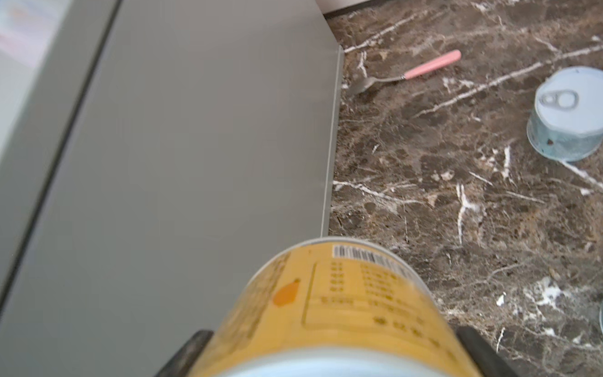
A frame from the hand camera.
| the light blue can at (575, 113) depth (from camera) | 279 mm |
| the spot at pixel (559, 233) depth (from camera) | 308 mm |
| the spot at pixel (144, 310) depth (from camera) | 213 mm |
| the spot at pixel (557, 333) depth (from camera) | 291 mm |
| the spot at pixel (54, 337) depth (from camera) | 172 mm |
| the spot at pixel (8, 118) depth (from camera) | 163 mm |
